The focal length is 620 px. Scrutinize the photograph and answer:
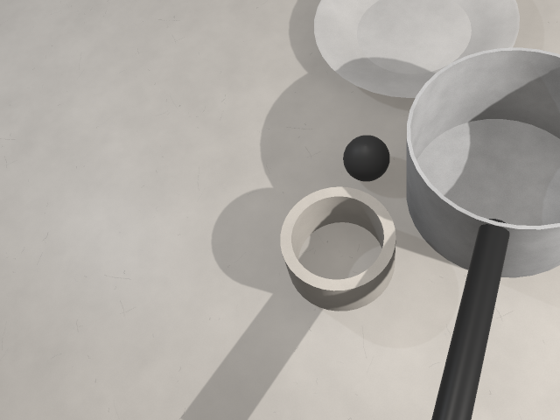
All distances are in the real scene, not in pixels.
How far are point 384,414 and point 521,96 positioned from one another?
1.000ft

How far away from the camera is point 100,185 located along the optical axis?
0.631m

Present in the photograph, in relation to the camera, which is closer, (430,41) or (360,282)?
(360,282)

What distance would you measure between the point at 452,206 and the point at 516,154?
0.510 ft

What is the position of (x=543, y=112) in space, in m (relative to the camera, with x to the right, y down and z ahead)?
(0.239, -0.088, 0.565)

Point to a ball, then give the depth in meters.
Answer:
(366, 157), 0.553 meters

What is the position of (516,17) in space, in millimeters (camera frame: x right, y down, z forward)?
(239, -194, 628)

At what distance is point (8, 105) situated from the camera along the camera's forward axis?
703 millimetres

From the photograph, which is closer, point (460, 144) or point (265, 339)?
point (265, 339)

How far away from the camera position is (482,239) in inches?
17.38

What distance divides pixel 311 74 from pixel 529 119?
22.2 centimetres

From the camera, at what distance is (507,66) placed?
53.4 cm

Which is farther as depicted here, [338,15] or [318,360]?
[338,15]

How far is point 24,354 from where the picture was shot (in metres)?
0.554

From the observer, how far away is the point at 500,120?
23.37 inches

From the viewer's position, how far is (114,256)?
0.588m

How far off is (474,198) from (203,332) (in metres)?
0.268

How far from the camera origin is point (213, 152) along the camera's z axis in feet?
2.066
